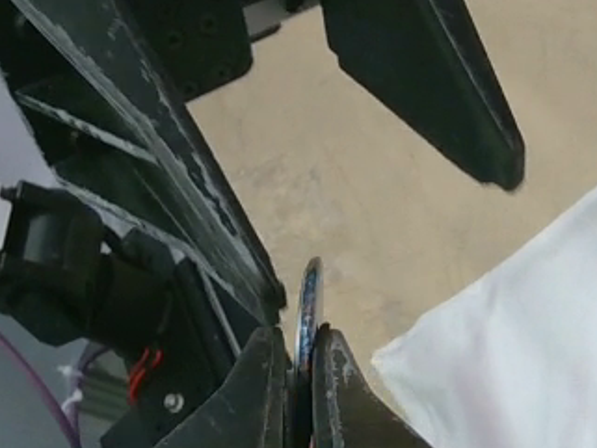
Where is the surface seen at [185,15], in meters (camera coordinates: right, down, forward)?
(-0.027, -0.050, 0.178)

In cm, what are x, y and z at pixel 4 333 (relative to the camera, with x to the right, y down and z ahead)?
(-28.5, 10.7, 70.7)

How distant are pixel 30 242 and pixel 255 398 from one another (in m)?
0.388

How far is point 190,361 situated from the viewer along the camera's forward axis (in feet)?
1.667

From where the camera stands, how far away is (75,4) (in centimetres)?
12.5

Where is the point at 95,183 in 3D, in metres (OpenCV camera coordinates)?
(-0.046, -0.009, 0.168)

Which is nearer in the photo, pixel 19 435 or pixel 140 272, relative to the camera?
pixel 140 272

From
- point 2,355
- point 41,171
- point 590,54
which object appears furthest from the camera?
point 41,171

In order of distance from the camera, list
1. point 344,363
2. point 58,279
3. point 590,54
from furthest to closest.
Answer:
point 58,279 > point 590,54 > point 344,363

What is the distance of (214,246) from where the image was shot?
0.449ft

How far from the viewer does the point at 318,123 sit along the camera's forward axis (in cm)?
54.6

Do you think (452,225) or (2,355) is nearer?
(452,225)

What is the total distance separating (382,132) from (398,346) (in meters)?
0.158

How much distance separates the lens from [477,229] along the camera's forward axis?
1.365 feet

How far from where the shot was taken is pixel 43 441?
0.590 m

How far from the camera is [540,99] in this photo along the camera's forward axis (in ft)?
1.398

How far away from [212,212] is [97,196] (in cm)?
4.9

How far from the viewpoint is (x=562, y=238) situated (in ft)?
1.236

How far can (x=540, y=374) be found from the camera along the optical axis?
1.152ft

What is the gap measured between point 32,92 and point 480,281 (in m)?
0.291

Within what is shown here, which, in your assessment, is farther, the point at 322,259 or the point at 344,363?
the point at 322,259

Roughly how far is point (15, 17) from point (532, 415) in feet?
0.949

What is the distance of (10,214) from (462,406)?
0.958ft
